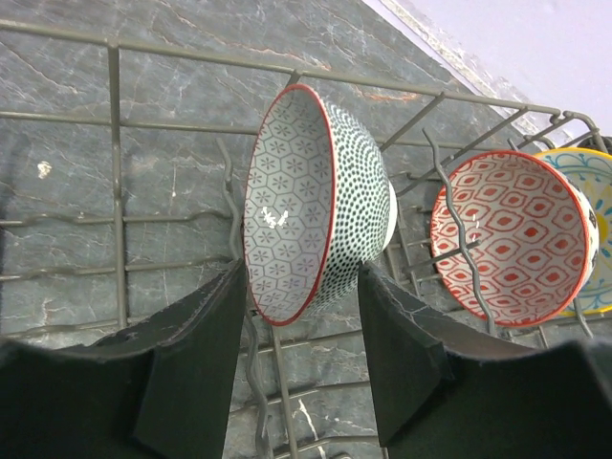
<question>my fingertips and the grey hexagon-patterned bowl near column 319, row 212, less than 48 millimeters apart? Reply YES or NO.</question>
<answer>NO.</answer>
